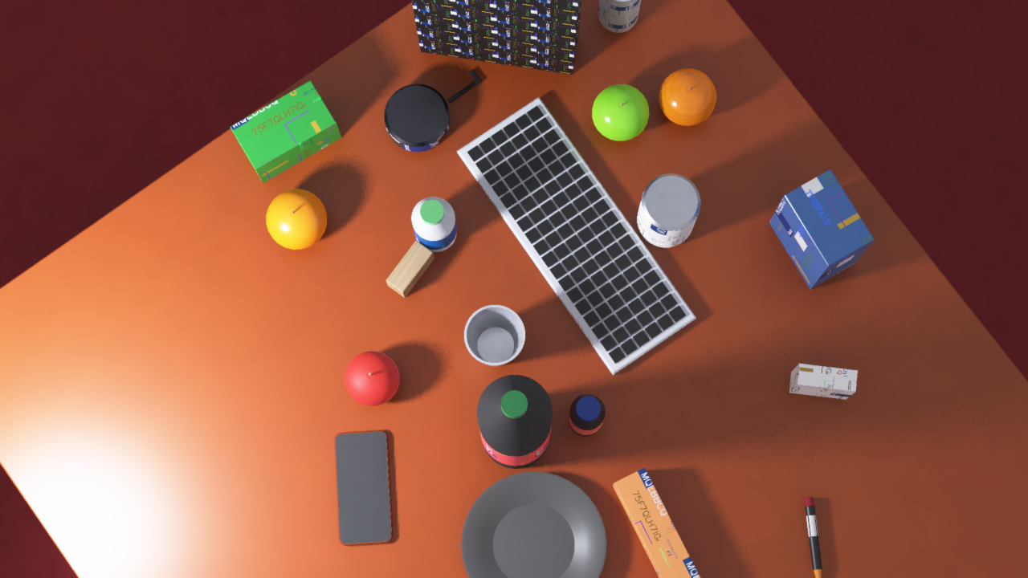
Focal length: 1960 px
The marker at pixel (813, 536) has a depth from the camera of 8.1 ft.
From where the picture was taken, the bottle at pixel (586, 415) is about 7.9 ft away.
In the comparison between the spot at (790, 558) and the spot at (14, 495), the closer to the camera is the spot at (790, 558).
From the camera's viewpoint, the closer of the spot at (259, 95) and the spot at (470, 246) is the spot at (470, 246).
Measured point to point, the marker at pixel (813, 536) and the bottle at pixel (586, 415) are 1.1 ft apart.
